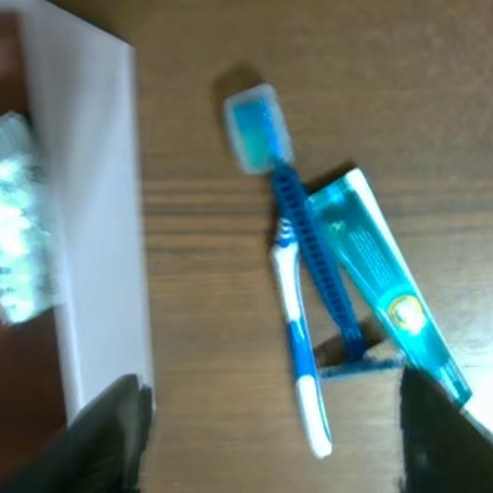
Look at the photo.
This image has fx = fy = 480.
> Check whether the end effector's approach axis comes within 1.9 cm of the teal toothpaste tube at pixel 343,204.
no
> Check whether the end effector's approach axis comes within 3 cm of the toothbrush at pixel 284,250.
no
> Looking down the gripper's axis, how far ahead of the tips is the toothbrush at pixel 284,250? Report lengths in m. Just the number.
0.138
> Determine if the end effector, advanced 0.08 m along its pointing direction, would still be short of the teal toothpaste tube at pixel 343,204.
yes
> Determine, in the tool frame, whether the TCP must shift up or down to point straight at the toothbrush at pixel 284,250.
down
